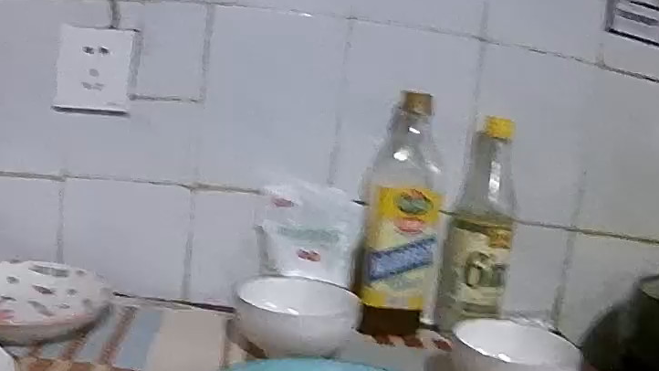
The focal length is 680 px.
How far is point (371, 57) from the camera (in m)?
0.722
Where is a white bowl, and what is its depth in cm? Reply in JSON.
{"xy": [293, 318], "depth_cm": 58.5}
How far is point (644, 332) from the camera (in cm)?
64.9
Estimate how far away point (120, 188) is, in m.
0.748
